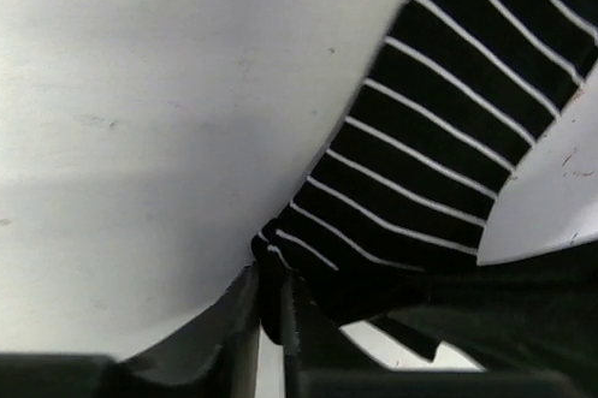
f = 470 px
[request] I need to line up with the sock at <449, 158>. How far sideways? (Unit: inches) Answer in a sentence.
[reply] The side-to-side move that centers the gripper on the sock at <449, 158> is 2.3 in to the right.
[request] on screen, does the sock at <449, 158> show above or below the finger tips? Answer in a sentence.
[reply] In the picture, the sock at <449, 158> is above the finger tips.
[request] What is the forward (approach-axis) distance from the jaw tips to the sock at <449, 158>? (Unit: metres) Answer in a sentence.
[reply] Along the tool axis, the sock at <449, 158> sits beyond the tool tip by 0.036 m.
